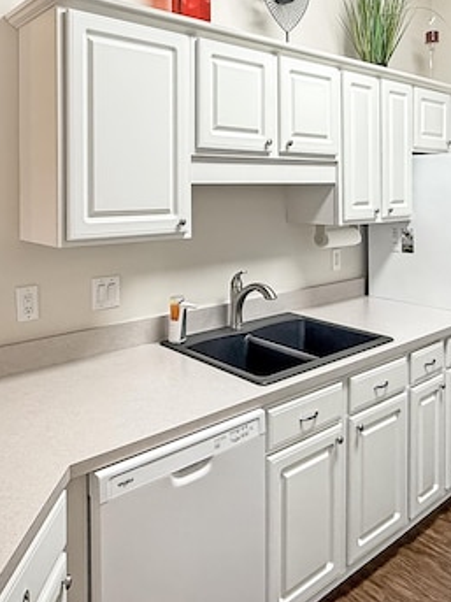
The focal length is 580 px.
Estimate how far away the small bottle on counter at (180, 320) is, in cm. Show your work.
Opposite edges: (185, 298), (169, 342)
Actual span ≈ 18.5 cm
Span in pixels = √((185 − 169)² + (342 − 298)²) = 47 px
Distance = focal length × actual span ÷ span in pixels = 580 × 18.5 ÷ 47 = 228.3 cm
